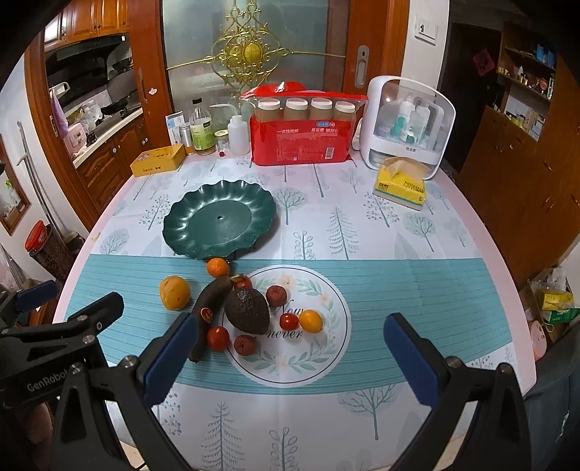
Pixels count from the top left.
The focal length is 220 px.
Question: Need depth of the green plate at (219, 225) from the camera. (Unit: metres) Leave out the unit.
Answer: 0.44

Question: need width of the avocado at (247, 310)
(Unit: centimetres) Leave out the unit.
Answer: 6

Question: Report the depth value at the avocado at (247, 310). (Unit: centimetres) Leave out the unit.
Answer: 28

